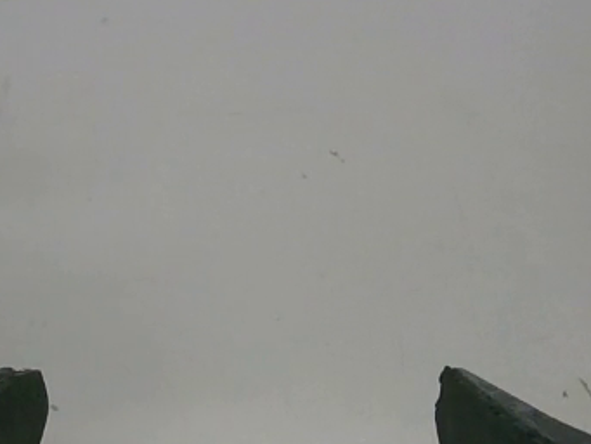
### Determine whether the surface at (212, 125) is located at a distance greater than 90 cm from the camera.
No

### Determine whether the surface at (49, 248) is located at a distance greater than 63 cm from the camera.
No

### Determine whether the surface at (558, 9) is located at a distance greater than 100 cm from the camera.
No

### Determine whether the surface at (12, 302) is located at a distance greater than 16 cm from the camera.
Yes

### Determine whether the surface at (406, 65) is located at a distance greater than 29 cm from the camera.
Yes

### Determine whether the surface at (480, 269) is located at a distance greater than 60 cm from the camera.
No

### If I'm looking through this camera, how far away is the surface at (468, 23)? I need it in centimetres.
53.2 cm

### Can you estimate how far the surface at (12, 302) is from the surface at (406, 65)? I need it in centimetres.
31.2 cm

